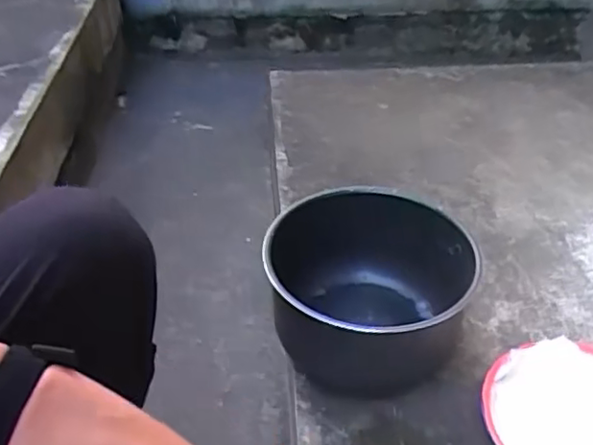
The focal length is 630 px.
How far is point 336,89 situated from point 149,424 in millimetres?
1028

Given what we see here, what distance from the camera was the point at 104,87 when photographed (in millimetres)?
1392

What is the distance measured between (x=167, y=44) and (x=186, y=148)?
314mm

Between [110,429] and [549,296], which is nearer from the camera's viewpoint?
[110,429]

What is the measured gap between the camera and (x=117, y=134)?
1.391 meters

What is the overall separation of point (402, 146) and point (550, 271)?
375mm

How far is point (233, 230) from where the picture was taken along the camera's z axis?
1.176 m

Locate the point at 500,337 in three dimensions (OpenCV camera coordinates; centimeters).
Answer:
(25.2, 14.2, 77.8)

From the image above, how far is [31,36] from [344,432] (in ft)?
2.898

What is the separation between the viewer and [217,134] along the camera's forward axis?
140.9cm

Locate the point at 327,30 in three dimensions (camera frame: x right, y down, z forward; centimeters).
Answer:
(8.8, -54.0, 176.7)

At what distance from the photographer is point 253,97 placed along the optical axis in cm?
142.3

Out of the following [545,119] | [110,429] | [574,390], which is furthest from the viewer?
[545,119]

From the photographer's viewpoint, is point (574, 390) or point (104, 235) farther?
point (574, 390)

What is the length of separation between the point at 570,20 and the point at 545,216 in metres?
1.194

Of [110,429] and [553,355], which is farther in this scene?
[553,355]

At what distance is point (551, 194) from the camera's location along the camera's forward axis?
1019mm

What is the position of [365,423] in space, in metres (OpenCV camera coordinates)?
(0.073, 0.214, 0.670)

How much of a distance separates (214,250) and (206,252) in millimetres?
22

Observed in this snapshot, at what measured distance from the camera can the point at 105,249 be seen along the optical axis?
0.440 metres

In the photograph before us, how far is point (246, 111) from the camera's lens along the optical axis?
1.417 meters

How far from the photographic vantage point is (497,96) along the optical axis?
50.21 inches

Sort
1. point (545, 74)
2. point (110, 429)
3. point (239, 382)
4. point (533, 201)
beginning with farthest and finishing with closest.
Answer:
point (545, 74)
point (533, 201)
point (239, 382)
point (110, 429)
